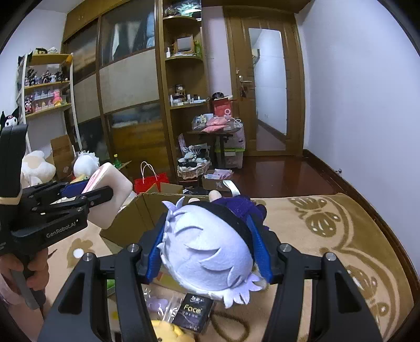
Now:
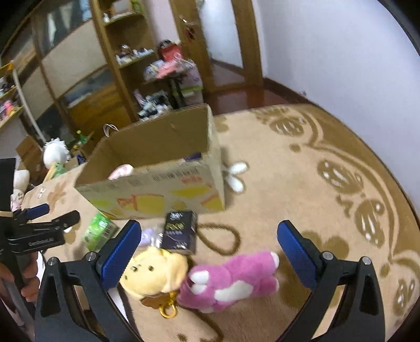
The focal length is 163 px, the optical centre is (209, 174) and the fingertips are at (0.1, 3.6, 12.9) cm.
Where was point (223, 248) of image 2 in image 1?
[231, 337]
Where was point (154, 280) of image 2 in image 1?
out of view
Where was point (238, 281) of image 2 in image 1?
out of view
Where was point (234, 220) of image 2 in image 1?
[248, 316]
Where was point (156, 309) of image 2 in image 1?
out of view
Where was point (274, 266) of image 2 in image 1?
out of view
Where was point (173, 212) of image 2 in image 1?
[194, 294]
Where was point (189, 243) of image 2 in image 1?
[201, 328]
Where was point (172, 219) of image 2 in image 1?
[191, 301]
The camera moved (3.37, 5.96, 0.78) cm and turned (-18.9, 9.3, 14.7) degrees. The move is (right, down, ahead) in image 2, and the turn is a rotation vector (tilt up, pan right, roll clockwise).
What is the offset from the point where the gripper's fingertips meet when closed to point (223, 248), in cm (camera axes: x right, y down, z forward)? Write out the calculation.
Same point in image 1: (231, 337)
Lens distortion: too large to triangulate
Depth by eye ≈ 20.3 cm
Right of the camera ≈ 2.0 cm
Down from the camera ≈ 10.0 cm
Offset = (right, down, depth) − fingertips = (2.0, 10.0, 20.3) − (0.1, 3.6, 12.9) = (1.9, 6.4, 7.4) cm
Between the fingers? no
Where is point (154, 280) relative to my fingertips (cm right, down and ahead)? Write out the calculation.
Same point in image 1: out of view, so can't triangulate
Depth by eye ≈ 15.3 cm
Right of the camera ≈ -6.5 cm
Down from the camera ≈ 12.5 cm
Offset = (right, down, depth) − fingertips = (-6.5, 12.5, 15.3) − (0.1, 3.6, 12.9) = (-6.6, 8.9, 2.4) cm
Between the fingers? no
